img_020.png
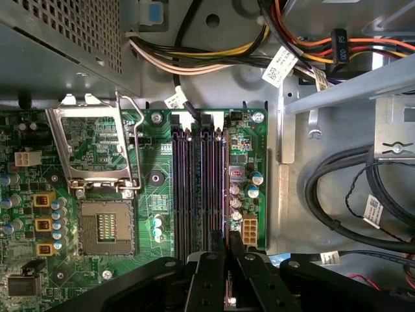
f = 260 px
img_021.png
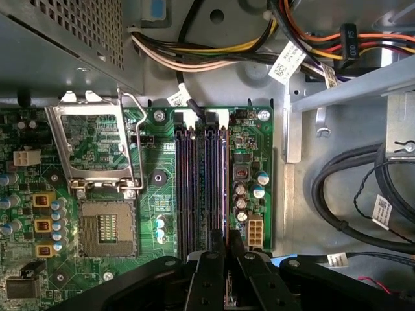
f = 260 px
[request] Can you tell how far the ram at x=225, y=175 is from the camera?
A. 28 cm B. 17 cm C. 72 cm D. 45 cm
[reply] B
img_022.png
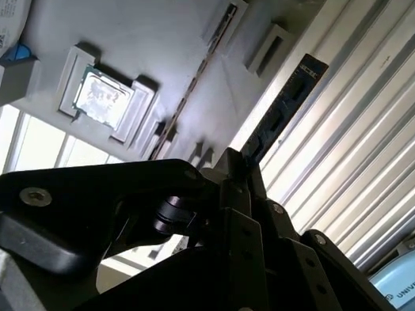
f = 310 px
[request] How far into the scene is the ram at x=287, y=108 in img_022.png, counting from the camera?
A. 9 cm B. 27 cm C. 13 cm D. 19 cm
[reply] C
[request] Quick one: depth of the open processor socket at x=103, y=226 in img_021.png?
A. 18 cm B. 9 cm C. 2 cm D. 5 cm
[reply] A
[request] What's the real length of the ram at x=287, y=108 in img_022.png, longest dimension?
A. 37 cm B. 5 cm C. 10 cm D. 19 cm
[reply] B
